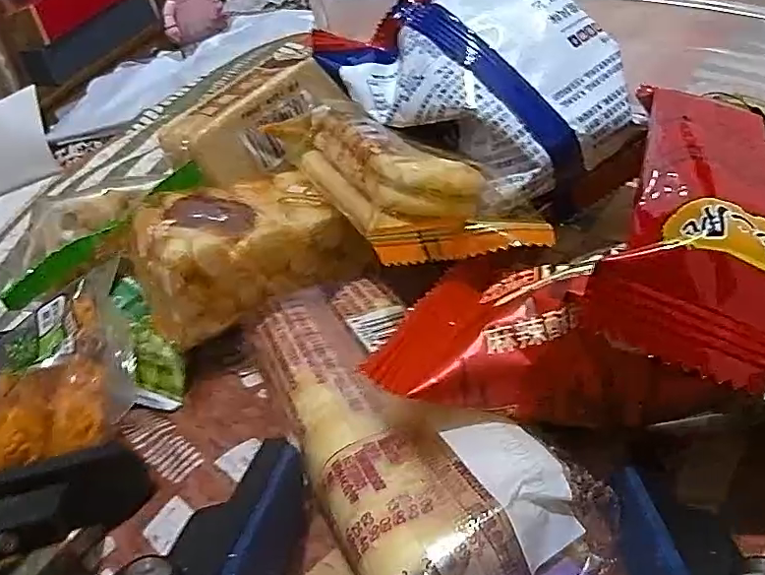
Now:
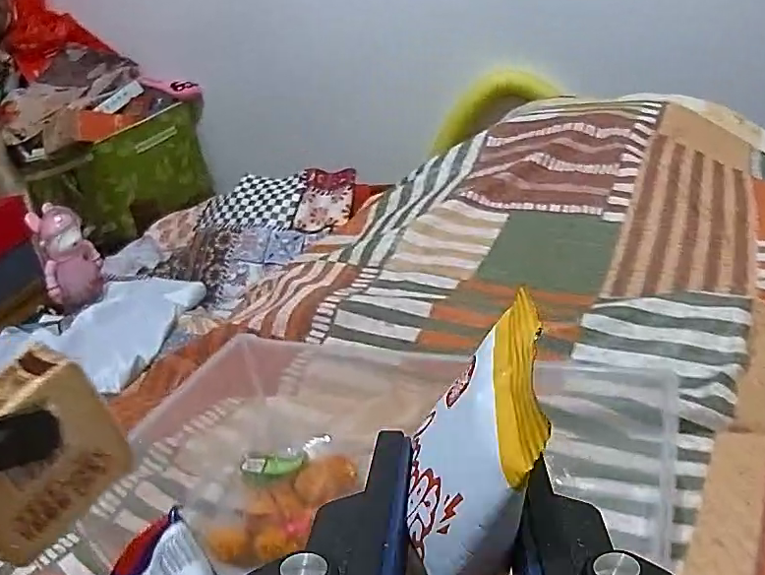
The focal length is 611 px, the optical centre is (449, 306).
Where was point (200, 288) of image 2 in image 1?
hidden
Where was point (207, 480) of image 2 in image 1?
hidden
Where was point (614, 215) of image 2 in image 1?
out of view
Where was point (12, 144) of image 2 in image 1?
out of view
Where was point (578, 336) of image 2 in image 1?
out of view
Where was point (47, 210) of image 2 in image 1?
out of view
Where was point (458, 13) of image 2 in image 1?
out of view
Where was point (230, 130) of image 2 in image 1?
out of view
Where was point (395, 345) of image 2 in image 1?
out of view
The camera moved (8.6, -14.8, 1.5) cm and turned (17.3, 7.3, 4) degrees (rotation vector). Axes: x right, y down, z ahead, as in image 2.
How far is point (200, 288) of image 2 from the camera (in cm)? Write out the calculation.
Same point in image 1: hidden, so can't triangulate
Depth ≈ 100.3 cm
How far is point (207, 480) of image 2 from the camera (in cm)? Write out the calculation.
Same point in image 1: hidden, so can't triangulate
Depth ≈ 34.8 cm
